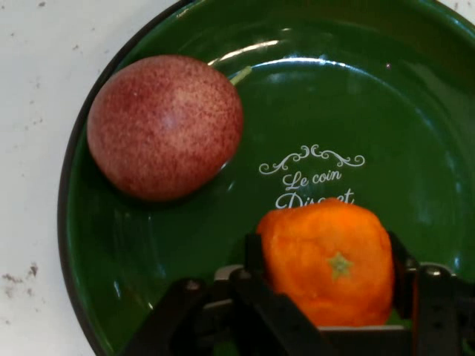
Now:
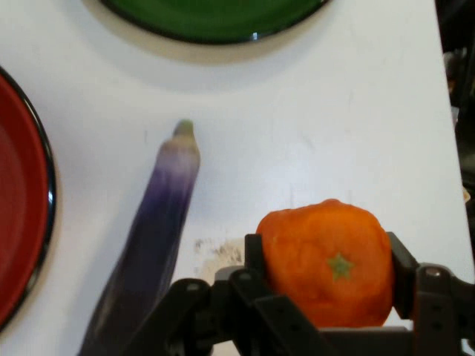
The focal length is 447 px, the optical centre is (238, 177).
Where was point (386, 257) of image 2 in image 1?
moved
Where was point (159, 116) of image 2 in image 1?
out of view
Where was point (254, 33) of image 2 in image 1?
out of view
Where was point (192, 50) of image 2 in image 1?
out of view
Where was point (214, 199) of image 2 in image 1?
out of view
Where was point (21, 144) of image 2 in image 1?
out of view
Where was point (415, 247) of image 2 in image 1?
out of view
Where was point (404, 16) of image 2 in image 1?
out of view
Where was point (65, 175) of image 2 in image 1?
out of view
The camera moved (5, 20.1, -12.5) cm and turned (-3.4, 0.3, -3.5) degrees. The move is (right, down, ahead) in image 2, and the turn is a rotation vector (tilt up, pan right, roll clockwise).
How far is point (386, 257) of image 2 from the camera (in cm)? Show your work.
In image 1: it moved, so can't triangulate
Depth by eye ≈ 15.8 cm
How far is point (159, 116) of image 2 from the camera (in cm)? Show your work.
In image 1: out of view, so can't triangulate
Depth by eye ≈ 33.1 cm
